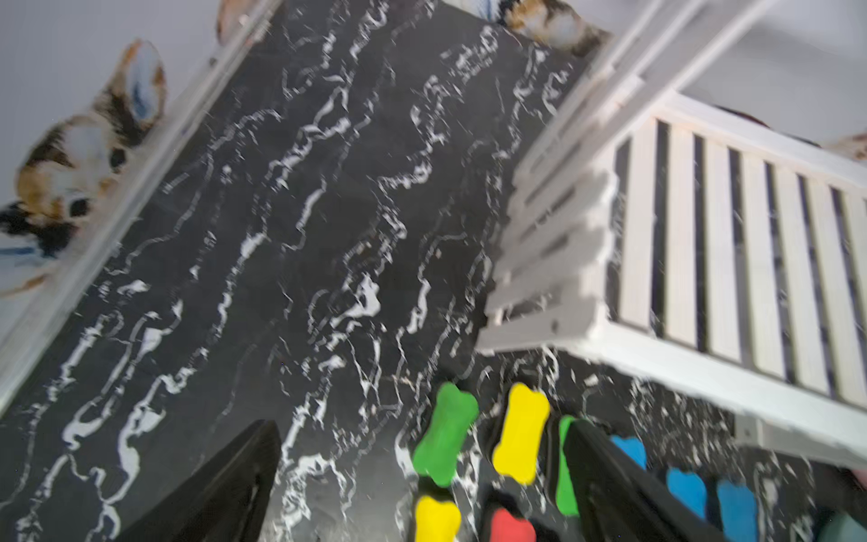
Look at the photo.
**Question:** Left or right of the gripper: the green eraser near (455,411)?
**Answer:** right

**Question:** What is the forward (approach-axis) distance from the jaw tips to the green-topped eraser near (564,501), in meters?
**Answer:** 0.083 meters

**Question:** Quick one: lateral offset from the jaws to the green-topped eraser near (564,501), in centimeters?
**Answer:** right: 12.0 centimeters

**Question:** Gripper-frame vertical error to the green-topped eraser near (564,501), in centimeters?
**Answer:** down: 19.7 centimeters

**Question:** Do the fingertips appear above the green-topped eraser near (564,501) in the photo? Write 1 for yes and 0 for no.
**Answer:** 1

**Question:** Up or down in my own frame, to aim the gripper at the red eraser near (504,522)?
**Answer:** down

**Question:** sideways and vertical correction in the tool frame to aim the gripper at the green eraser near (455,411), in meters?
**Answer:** right: 0.028 meters and down: 0.138 meters

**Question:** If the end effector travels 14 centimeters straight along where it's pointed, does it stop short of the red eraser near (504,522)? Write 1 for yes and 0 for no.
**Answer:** 0

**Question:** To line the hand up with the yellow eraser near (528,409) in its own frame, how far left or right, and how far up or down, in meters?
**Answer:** right: 0.095 meters and down: 0.146 meters

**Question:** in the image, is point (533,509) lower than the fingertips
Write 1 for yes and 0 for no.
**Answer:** 1

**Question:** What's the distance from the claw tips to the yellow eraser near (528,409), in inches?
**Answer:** 8.5 inches

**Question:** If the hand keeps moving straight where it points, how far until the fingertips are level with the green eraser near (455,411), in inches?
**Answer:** 4.7 inches

